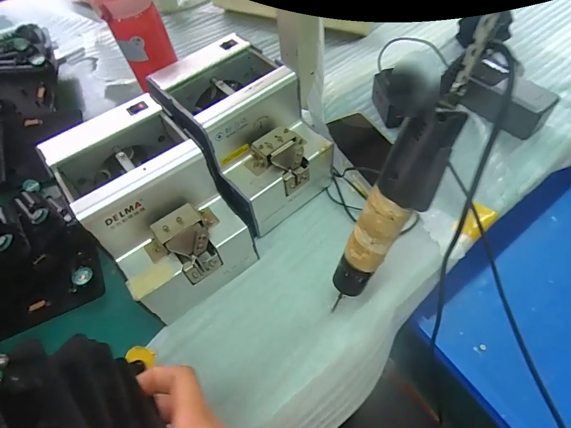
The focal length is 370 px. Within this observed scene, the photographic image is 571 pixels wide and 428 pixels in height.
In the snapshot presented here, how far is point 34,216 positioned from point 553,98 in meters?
0.669

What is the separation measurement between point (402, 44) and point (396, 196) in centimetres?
39.1

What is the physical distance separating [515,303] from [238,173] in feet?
1.736

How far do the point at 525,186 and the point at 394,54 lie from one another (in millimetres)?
273

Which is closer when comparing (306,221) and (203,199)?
(203,199)

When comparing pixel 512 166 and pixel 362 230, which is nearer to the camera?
pixel 362 230

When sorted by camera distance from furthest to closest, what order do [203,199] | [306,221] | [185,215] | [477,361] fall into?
[477,361] → [306,221] → [203,199] → [185,215]

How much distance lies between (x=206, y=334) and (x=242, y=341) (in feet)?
0.128

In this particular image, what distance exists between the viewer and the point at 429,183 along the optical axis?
274 mm

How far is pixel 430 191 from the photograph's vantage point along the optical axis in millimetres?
277

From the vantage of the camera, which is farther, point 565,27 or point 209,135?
point 565,27

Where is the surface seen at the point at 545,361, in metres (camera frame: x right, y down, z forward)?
(0.422, 0.238, 0.587)

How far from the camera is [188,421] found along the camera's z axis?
22.3 centimetres

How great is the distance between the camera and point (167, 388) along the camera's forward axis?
25.4 cm

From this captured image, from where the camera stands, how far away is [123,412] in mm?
232

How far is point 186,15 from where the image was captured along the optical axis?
0.761 meters

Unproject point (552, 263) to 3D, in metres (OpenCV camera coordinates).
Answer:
(0.471, 0.088, 0.638)

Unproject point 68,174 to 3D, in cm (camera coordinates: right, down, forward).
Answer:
(-21.1, -3.9, 36.6)

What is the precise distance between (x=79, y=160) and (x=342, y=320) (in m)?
0.309

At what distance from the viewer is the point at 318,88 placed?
1.600 ft

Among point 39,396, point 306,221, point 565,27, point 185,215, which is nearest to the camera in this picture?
point 39,396

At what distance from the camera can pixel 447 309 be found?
0.615 metres

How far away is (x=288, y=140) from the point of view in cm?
40.3
